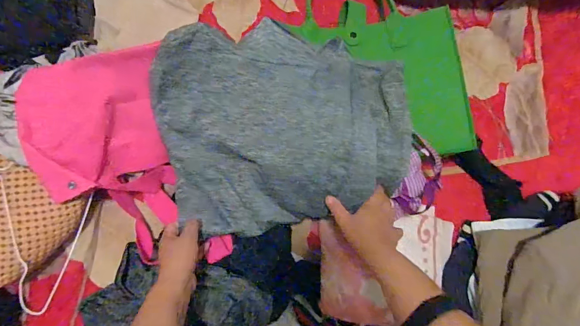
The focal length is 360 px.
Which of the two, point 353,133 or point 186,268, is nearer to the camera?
point 186,268

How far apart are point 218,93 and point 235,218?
20.4 cm

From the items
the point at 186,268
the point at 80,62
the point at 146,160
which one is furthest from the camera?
the point at 146,160

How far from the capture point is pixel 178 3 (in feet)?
2.193

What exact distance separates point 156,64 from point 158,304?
0.352m

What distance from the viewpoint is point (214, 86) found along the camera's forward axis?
1.910ft

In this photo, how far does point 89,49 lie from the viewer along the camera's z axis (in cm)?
62.1

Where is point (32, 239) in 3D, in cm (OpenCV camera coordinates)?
(-40.0, 11.8, 55.8)

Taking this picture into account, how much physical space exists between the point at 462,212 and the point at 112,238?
689 mm

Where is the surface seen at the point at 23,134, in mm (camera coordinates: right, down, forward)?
(-372, -40, 502)

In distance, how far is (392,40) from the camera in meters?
0.623

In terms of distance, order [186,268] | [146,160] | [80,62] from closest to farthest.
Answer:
[186,268] < [80,62] < [146,160]

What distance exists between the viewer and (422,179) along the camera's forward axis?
1.917 ft

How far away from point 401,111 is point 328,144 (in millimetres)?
133

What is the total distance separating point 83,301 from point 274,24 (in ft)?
1.884

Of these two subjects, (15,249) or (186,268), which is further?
(15,249)

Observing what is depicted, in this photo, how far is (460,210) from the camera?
0.700 m

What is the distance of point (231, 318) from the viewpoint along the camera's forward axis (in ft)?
1.893

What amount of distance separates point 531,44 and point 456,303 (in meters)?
0.521

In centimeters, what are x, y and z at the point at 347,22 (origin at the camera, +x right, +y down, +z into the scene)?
(10.1, -24.8, 63.2)

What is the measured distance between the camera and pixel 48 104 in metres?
0.506

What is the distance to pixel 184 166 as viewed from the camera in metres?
0.581
